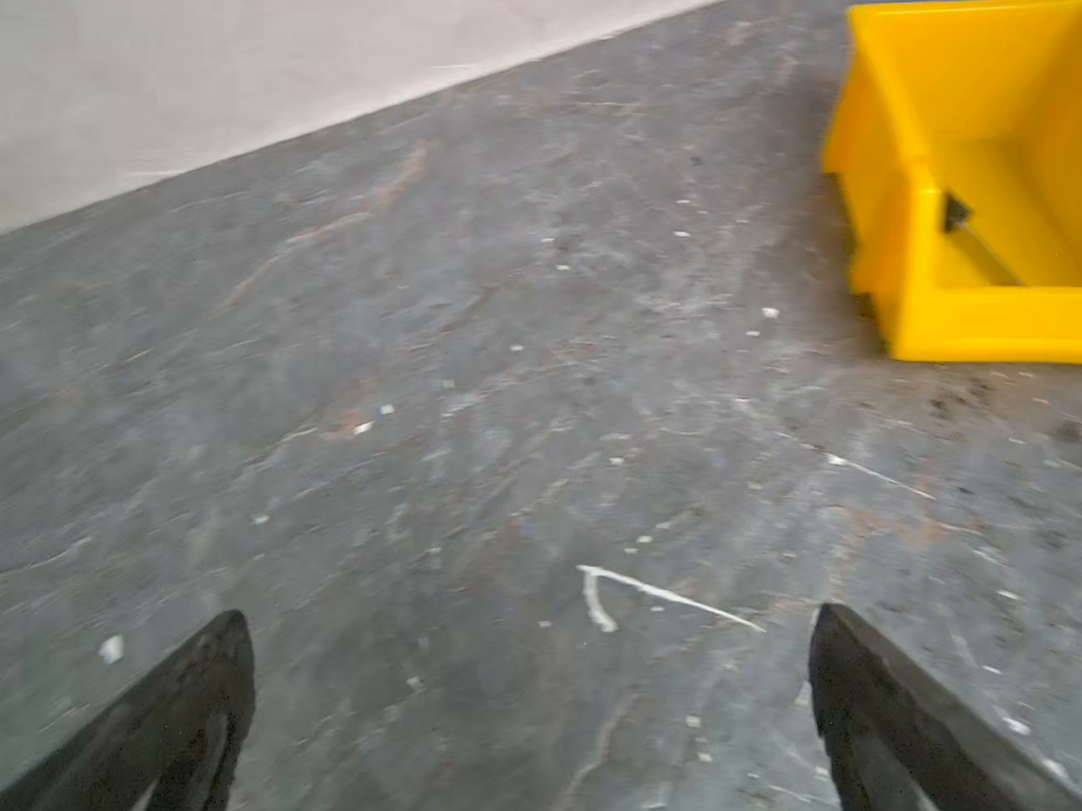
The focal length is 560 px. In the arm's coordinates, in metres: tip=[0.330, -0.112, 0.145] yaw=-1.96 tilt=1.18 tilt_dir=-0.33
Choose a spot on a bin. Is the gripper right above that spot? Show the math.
Bin: at (1066, 209)
Spot straight below the gripper: (580, 763)
Offset right in the image ≈ 0.273 m
Offset up in the image ≈ 0.215 m
Image right, in the arm's axes = (cos(yaw), sin(yaw)) = (cos(-1.96), sin(-1.96)) = (-0.379, -0.925)
Image up, in the arm's axes = (-sin(yaw), cos(yaw)) = (0.925, -0.379)
Move = offset right * image right + offset up * image up = 0.273 * (-0.379, -0.925) + 0.215 * (0.925, -0.379) = (0.095, -0.334) m
New position = tip + move = (0.330, -0.112) + (0.095, -0.334) = (0.425, -0.446) m
Distance to move = sqrt(0.095^2 + (-0.334)^2) = 0.347 m
Lined up (within 0.02 m)? 0.347 >= 0.02, so no
